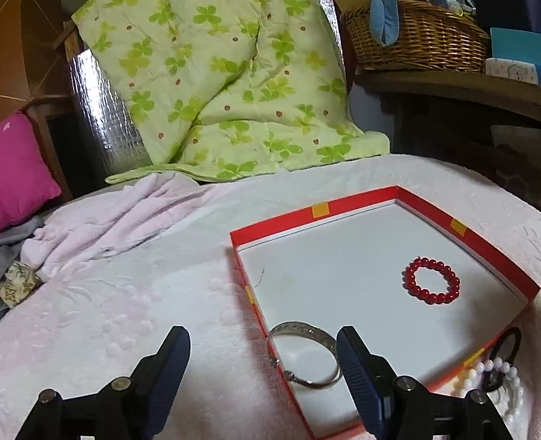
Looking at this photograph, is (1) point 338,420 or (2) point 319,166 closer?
(1) point 338,420

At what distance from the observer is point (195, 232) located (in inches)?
17.53

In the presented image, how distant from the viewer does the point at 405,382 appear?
6.7cm

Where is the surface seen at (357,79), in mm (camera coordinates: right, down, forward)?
(348, -577, 937)

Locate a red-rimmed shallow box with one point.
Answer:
(428,208)

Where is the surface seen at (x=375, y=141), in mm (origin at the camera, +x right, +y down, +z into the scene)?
(298, -232, 705)

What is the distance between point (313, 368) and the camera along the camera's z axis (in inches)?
7.10

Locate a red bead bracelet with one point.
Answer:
(432, 281)

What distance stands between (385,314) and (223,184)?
48.3 cm

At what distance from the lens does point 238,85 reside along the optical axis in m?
0.83

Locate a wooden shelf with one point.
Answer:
(480,88)

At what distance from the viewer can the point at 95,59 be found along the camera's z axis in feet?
2.25

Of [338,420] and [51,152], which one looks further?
[51,152]

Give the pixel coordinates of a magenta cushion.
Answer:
(4, 180)

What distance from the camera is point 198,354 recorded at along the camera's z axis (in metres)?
0.22

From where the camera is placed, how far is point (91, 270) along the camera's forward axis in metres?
0.41

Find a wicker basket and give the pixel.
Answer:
[419, 40]

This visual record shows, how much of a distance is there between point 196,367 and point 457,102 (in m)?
1.18

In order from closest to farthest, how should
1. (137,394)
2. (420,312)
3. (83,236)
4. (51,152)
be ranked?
(137,394)
(420,312)
(83,236)
(51,152)

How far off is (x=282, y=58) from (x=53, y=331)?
3.223 feet

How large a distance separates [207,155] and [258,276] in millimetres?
584

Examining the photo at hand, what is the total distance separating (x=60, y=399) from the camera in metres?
0.05

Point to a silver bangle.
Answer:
(305, 359)
